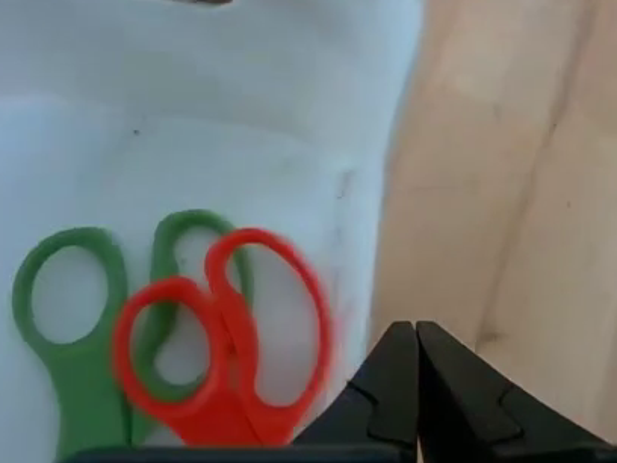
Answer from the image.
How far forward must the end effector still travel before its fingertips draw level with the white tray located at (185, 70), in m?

0.071m.

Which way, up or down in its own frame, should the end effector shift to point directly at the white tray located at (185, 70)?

Up.

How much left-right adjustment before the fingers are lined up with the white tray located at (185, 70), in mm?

70mm to the left.

